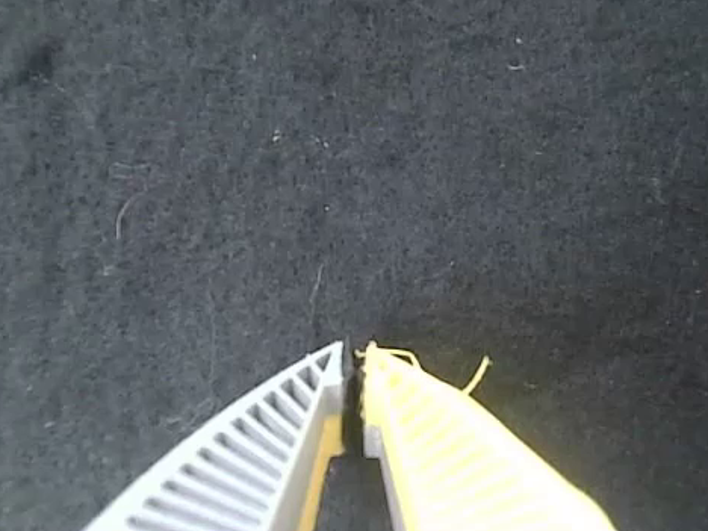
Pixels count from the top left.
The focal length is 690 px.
<question>Tell me the distance from the viewpoint to the spot at pixel (348, 233). Measure in inches. Answer in JSON.</question>
<answer>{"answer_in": 5.3}</answer>
<question>Tell me the distance from the viewpoint to the spot at pixel (214, 378). Measure in inches. Answer in JSON.</question>
<answer>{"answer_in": 5.4}</answer>
<question>Tell me the distance from the viewpoint to the spot at pixel (695, 427). Measure in inches. Answer in JSON.</question>
<answer>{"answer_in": 5.1}</answer>
<question>Tell me the distance from the viewpoint to the spot at pixel (401, 114). Measure in inches. Answer in JSON.</question>
<answer>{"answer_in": 5.3}</answer>
